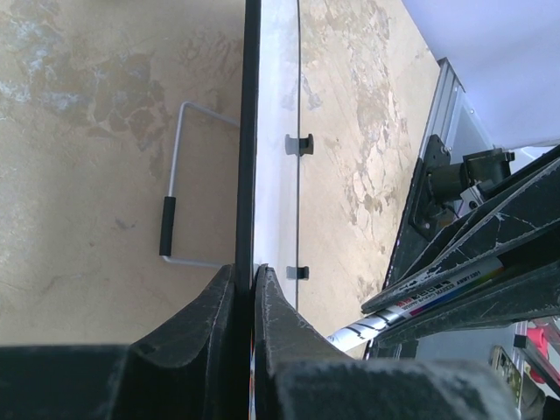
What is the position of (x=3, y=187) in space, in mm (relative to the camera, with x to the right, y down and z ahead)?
(-196, -16, 258)

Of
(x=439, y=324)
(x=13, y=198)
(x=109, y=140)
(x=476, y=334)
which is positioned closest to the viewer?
(x=439, y=324)

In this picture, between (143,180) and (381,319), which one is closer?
(381,319)

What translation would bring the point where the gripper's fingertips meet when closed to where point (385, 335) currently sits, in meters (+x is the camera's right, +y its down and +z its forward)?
(0.063, 0.034, 0.031)

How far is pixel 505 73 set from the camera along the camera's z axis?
774mm

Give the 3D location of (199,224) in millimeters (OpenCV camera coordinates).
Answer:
(-78, 14, 363)

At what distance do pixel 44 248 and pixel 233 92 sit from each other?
0.242m

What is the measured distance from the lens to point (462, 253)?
0.543ft

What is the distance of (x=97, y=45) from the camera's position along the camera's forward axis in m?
0.314

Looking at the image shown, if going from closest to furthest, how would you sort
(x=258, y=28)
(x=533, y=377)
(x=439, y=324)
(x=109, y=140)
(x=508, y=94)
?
(x=258, y=28), (x=439, y=324), (x=109, y=140), (x=508, y=94), (x=533, y=377)

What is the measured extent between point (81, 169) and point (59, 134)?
0.031 meters

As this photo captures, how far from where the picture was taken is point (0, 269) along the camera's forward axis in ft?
0.825

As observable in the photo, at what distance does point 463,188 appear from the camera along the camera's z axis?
2.029 feet

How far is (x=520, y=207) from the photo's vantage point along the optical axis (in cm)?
15.5

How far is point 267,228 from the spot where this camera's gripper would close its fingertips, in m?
0.020

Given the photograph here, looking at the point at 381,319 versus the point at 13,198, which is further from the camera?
the point at 13,198

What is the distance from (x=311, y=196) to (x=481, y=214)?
0.289 meters

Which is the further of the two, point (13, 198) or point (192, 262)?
point (192, 262)

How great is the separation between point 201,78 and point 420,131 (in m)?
0.458

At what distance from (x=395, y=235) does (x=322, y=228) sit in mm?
174

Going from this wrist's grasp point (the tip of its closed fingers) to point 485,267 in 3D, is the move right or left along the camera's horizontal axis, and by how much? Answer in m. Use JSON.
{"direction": "right", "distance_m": 0.104}

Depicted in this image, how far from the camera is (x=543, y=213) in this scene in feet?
0.492

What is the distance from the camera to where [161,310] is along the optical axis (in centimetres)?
32.7

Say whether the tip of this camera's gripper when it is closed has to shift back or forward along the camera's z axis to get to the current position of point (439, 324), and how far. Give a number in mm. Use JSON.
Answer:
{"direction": "forward", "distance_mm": 19}

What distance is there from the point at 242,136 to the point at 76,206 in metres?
0.219

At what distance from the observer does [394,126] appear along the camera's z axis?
2.082ft

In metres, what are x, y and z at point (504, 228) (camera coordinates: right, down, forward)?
(0.093, 0.008, 0.158)
